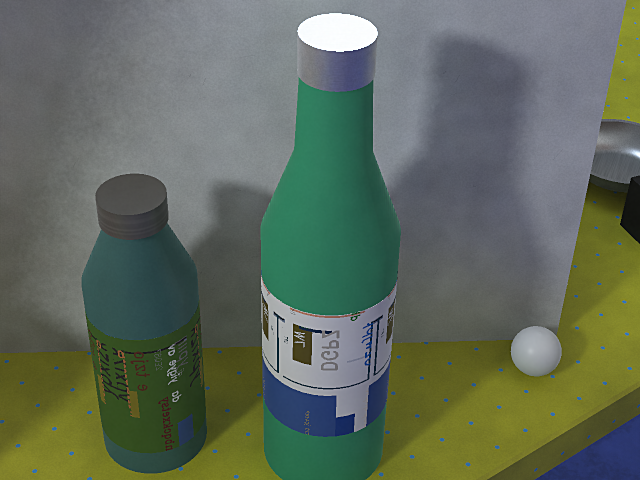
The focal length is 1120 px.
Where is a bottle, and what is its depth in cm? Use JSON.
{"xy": [144, 330], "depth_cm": 48.6}
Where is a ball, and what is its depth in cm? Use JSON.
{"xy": [536, 351], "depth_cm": 58.5}
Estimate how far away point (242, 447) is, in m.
0.559
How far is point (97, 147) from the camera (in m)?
0.529
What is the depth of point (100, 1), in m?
0.483
